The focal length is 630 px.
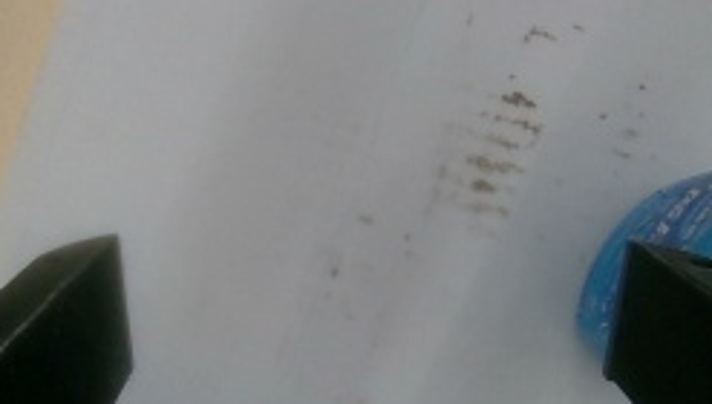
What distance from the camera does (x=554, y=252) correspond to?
31.0 cm

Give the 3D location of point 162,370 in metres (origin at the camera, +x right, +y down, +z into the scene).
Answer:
(-0.108, 0.094, 0.337)

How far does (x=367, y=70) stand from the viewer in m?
0.333

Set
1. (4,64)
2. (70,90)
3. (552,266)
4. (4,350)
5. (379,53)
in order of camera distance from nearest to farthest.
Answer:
(4,350) → (552,266) → (379,53) → (70,90) → (4,64)

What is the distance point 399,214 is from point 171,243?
127mm

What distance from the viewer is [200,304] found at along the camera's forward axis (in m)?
0.336

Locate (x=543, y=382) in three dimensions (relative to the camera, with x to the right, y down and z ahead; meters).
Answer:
(0.091, 0.088, 0.306)

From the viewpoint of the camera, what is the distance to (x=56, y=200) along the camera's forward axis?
356 millimetres

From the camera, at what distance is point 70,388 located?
8.0cm

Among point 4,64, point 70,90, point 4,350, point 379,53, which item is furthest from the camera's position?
point 4,64

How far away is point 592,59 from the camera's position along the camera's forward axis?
31.5 cm

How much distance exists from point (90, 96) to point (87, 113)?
10 mm

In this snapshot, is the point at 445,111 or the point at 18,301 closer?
the point at 18,301

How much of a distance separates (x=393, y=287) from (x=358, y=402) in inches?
2.46

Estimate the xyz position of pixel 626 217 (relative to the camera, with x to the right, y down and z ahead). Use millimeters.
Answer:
(124, 8, 297)

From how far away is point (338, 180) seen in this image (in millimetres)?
330

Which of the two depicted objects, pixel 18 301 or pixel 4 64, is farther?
pixel 4 64

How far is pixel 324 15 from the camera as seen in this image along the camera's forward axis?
0.339m

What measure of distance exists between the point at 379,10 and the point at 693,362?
27.9 cm

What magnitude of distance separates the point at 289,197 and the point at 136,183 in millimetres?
90

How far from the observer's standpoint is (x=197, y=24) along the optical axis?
0.350 metres

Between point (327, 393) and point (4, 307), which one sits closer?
point (4, 307)

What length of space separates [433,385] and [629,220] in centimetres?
12.0
